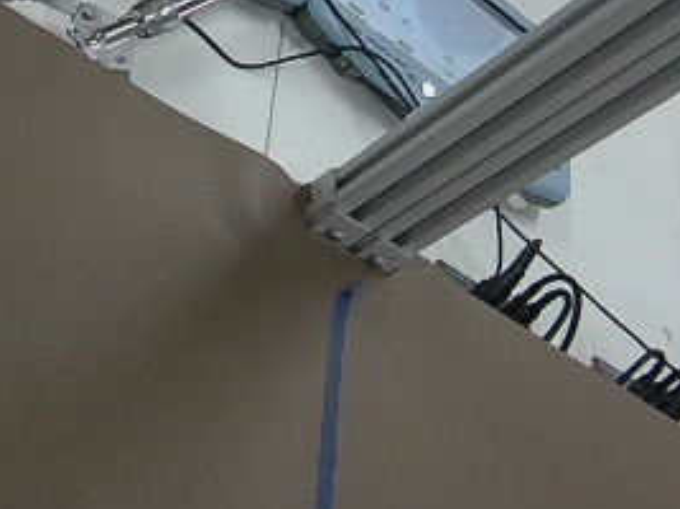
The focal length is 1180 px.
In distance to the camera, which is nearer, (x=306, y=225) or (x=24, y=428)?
(x=24, y=428)

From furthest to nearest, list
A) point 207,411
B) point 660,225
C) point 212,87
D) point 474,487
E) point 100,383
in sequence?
point 660,225, point 212,87, point 474,487, point 207,411, point 100,383

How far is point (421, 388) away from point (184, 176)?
180 mm

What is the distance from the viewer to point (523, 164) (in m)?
0.62

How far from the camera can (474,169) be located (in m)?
0.62

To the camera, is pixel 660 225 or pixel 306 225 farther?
pixel 660 225

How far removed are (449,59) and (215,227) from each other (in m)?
0.46

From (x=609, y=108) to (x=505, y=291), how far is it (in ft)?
1.00

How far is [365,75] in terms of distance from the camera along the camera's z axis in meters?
0.93

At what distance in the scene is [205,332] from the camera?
0.58 metres

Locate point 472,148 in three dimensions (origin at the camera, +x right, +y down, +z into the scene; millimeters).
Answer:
(66, -54, 605)

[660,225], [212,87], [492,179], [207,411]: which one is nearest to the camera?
[207,411]

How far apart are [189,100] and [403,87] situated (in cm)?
20.3

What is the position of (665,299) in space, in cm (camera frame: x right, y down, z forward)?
(30.3, 4.1, 115.1)

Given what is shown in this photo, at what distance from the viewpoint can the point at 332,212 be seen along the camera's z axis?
653 millimetres

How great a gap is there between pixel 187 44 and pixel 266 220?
244 millimetres

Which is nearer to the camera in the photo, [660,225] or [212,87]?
[212,87]

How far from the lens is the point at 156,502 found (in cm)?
51.5

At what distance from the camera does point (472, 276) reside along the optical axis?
3.129 ft

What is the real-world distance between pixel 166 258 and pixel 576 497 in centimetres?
30.2

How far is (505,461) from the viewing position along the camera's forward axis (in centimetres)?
69.8

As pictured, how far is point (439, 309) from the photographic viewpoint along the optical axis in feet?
2.35

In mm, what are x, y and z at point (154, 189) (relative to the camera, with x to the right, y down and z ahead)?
(-95, -33, 598)
